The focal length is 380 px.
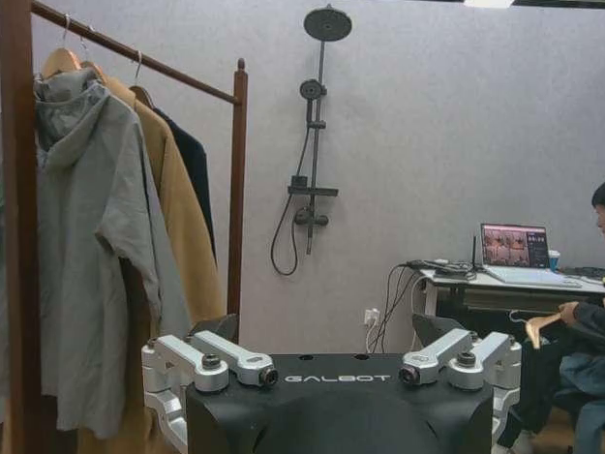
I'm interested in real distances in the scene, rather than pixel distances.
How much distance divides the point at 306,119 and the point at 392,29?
2.193 feet

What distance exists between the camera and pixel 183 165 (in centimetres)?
73.6

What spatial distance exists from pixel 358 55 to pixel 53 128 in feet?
5.742

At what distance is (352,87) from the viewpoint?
2.104 meters

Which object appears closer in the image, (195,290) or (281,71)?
(195,290)

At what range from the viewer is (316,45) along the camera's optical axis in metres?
2.089

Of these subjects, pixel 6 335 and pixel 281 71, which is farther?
pixel 281 71

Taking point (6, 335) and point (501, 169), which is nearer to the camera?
point (6, 335)

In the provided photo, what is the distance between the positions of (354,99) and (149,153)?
5.283ft

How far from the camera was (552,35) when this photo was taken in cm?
203.8

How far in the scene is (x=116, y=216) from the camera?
623mm

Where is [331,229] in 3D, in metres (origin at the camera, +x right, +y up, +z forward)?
(0.166, -0.016, 2.173)

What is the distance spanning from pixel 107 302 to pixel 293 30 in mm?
1894

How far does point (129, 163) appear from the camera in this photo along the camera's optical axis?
0.640m

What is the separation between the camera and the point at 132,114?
2.189 ft

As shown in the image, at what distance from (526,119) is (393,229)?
94.0 centimetres

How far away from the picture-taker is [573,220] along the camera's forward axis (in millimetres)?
2115

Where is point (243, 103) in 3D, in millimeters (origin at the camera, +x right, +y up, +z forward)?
(-206, 433, 1339)

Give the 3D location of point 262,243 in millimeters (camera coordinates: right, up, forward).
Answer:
(-227, -94, 2194)

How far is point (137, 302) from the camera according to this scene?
0.697 metres

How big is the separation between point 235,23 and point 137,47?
554mm
